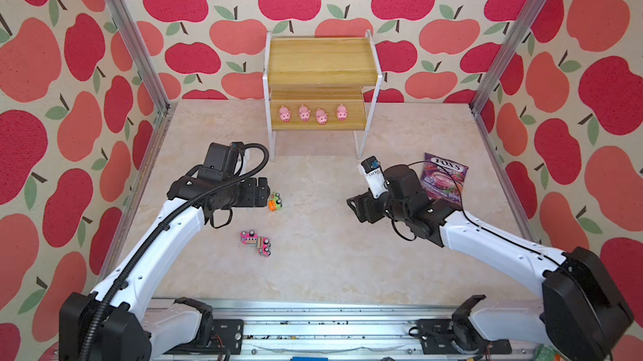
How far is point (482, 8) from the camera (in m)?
0.984
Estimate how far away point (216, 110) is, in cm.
122.5
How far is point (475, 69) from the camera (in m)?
1.153
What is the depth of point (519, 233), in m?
0.921
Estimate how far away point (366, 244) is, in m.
0.899
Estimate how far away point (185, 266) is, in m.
0.861
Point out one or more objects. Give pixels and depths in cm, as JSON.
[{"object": "pink toy car", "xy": [250, 238], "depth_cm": 88.2}, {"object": "pink pig toy", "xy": [284, 113], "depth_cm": 95.8}, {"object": "pink pig toy near shelf", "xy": [342, 112], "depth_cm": 96.3}, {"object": "pink green toy truck", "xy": [263, 244], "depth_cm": 87.4}, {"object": "pink pig toy", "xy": [304, 112], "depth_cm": 95.9}, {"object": "wooden two-tier shelf", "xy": [324, 82], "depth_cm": 82.3}]
